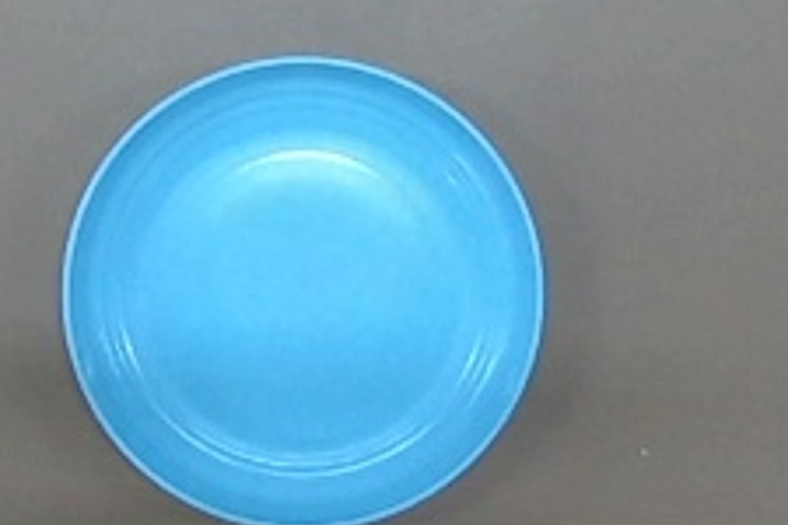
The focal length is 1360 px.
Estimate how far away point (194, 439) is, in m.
0.578
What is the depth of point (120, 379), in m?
0.568
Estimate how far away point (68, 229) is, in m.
0.578
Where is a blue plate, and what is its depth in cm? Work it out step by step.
Location: (306, 257)
Edges: (64, 294), (541, 294)
Span in pixels = 541 - 64 = 477 px
Actual span ~ 19.6 cm
Depth = focal length * actual span / span in pixels = 1360 * 19.6 / 477 = 55.9 cm
